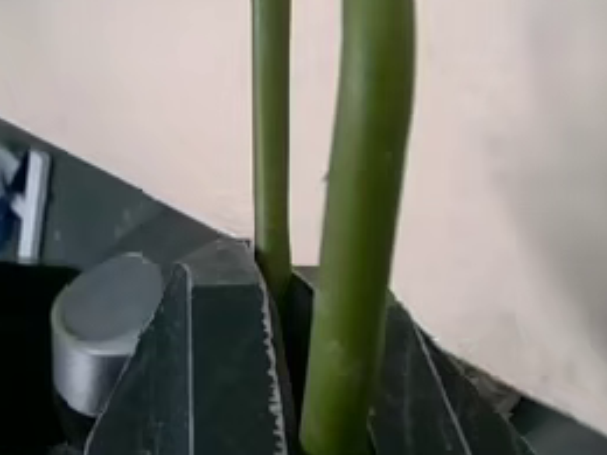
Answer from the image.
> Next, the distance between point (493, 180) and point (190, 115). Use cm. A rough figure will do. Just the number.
7
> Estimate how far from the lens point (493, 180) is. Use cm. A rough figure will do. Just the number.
13
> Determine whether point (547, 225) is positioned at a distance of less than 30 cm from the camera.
yes
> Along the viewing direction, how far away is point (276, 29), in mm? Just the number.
93
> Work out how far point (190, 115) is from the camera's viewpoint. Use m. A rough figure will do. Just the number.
0.18
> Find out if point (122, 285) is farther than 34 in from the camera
no
